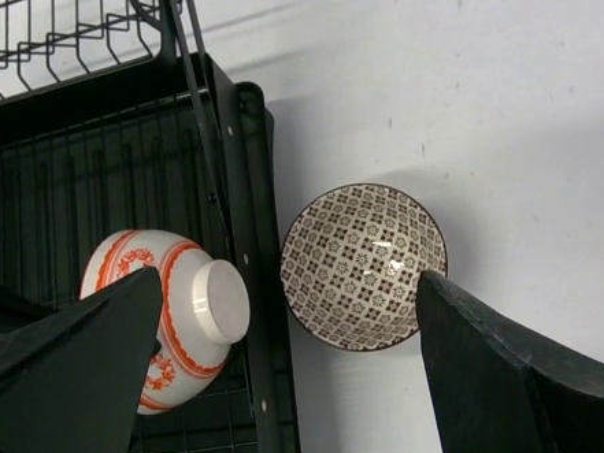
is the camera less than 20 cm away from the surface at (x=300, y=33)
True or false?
False
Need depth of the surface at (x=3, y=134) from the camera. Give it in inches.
18 in
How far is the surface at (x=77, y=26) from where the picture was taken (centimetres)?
53 cm
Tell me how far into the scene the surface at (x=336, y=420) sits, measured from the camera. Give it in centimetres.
41 cm
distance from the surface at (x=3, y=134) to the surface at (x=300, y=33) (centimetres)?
27 cm
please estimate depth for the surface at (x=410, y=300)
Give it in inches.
15 in
